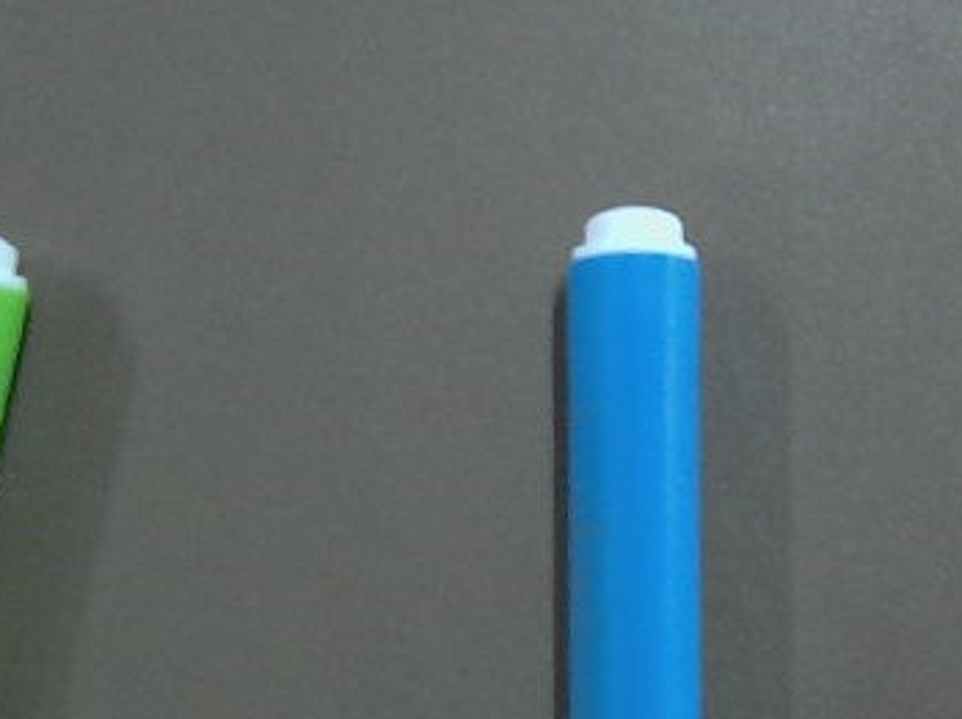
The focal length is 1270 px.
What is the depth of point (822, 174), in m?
0.163
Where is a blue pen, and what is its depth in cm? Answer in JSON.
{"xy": [638, 274], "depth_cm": 14.9}
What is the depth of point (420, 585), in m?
0.160
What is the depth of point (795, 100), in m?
0.163
